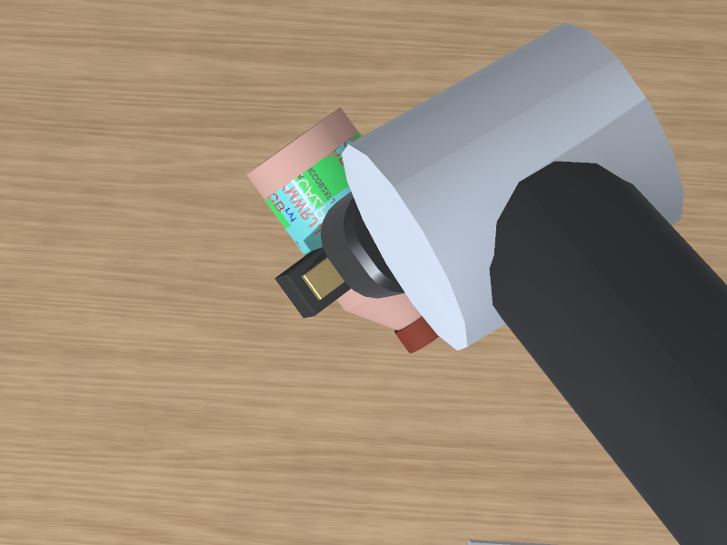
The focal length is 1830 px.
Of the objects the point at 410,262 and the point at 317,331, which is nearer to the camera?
the point at 410,262

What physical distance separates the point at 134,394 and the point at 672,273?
4.376 feet

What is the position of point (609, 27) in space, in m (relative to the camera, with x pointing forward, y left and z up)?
(2.028, -0.273, 0.272)

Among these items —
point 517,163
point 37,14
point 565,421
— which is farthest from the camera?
point 37,14

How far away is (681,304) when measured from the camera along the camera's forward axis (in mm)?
593

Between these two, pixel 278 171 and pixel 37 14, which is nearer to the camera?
pixel 278 171

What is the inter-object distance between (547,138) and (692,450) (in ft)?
0.452

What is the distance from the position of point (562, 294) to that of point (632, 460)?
0.063 meters

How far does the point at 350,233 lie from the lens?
80.3cm

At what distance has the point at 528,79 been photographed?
660mm

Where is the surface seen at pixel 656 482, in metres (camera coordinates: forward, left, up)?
(0.576, -0.092, -0.066)

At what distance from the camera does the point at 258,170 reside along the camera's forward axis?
891 millimetres

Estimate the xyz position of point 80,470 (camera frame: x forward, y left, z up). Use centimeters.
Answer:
(186.3, 28.9, -20.2)

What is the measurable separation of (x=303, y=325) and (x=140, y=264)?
185mm

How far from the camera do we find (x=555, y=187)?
2.091 ft

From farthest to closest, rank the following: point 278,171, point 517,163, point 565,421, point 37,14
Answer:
1. point 37,14
2. point 565,421
3. point 278,171
4. point 517,163

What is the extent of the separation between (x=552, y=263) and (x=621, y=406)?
0.195ft

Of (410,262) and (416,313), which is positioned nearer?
(410,262)

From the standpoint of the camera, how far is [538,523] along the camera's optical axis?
1.853 metres

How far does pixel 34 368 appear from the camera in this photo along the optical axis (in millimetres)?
1896

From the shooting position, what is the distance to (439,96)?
0.674 metres

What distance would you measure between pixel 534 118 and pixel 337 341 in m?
1.270

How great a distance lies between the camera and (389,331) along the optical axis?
1.914 meters
